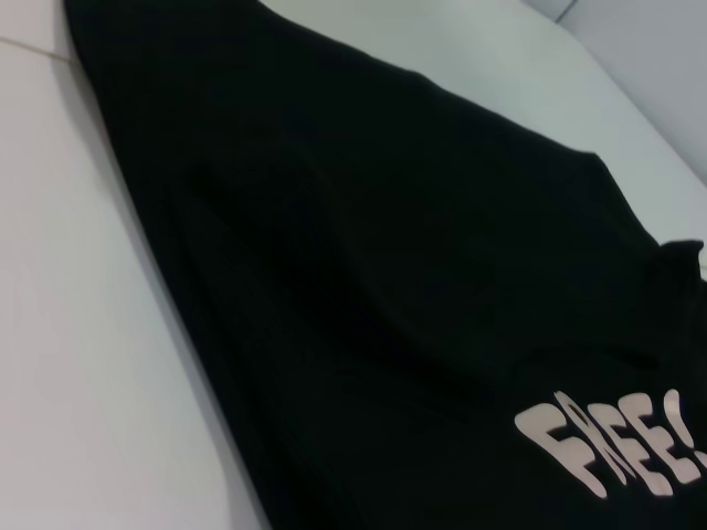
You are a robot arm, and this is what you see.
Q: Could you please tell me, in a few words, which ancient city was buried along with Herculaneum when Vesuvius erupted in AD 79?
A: The city of Pompeii
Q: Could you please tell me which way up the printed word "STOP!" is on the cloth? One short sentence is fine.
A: The printed word on the cloth is "FREE!", not "STOP!".
Q: What's the camera's distance to point <157, 497> in cm? Just the number.
A: 20
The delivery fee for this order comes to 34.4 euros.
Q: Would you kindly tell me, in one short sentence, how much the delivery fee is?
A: The delivery fee is 34.4 euros.
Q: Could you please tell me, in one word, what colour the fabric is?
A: Black
Q: Camera distance of point <76, 510> in cm? Just the number.
A: 18
Q: Which of the shirt near <387, 277> and point <75, 289> is at the greater distance from the camera?
A: shirt near <387, 277>
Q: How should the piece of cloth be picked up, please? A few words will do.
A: Pinch a raised fold and lift gently
